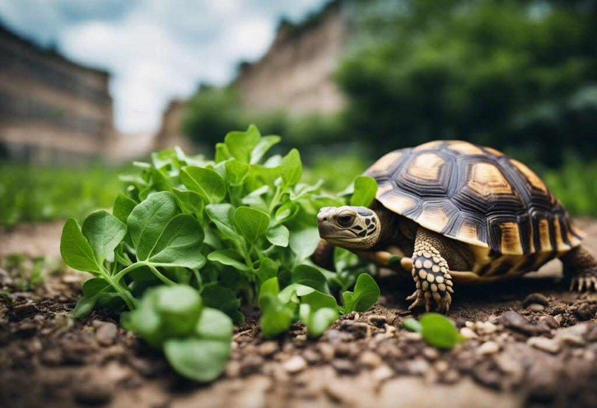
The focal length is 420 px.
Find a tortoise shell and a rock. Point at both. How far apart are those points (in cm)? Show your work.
Tortoise shell: pixel (474, 198), depth ≈ 34.8 cm
Rock: pixel (523, 325), depth ≈ 26.1 cm
Difference across the image ≈ 8.0 cm
Depth difference = 34.8 - 26.1 = 8.7 cm
Distance = √(difference across the image² + depth difference²) = √(8.0² + 8.7²) = 11.8 cm
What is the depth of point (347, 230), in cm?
32.5
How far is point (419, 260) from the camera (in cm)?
32.1
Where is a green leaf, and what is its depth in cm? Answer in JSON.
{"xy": [150, 222], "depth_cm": 28.4}
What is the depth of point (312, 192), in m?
0.362
